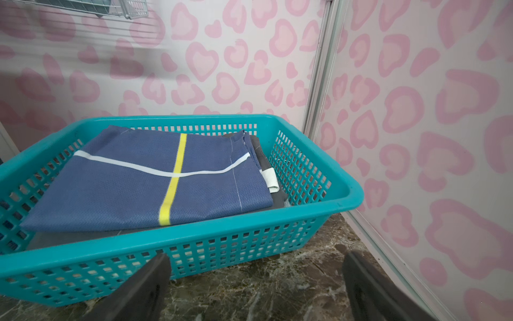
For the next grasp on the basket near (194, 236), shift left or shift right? left
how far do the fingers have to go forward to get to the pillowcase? about 0.103 meters
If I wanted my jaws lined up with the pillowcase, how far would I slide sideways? 0.123 meters left
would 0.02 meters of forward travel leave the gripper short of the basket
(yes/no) yes
